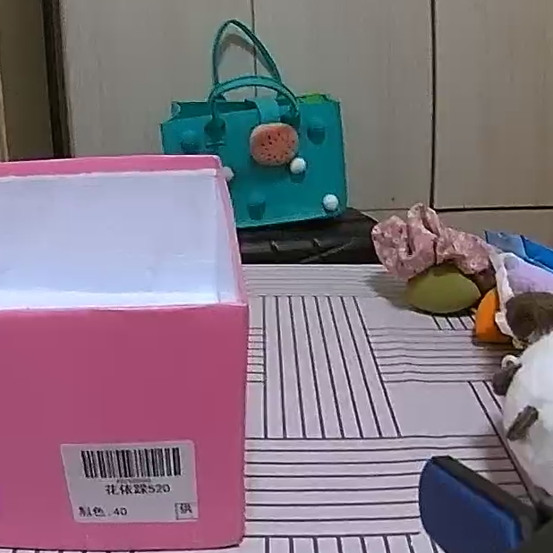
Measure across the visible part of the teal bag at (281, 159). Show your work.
Actual size ≈ 30.6 cm
Endpoints: (207, 97), (343, 210)
Size in the image = √((343 - 207)² + (210 - 97)²) = 177 px
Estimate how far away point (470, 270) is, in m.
0.456
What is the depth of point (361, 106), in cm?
121.8
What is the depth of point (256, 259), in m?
1.084
